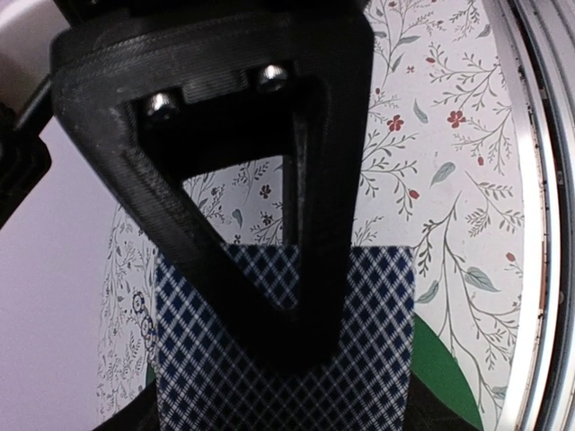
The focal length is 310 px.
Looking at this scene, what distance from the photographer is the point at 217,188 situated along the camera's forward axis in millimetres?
418

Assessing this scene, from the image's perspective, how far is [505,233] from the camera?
0.21 m

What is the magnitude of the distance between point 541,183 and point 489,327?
0.13 m

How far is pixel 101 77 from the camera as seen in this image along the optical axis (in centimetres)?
4.6

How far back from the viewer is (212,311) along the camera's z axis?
0.06 meters

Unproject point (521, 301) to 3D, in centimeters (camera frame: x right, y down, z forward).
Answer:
(18.7, 7.1, 18.6)

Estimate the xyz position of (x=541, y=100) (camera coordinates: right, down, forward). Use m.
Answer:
(0.253, -0.110, 0.215)

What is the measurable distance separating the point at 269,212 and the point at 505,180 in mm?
251

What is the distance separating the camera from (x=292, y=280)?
0.216 ft

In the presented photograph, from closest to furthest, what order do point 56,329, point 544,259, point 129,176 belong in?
point 129,176, point 544,259, point 56,329

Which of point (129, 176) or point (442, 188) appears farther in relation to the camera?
point (442, 188)

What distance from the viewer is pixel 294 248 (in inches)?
2.61

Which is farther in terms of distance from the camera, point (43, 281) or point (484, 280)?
point (43, 281)

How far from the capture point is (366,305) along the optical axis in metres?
0.06

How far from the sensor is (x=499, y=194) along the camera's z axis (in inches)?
8.47

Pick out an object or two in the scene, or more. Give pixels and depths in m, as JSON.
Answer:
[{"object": "metal rail", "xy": [540, 224], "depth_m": 0.198}]

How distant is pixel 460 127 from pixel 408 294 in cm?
25.1

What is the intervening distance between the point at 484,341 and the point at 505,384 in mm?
43
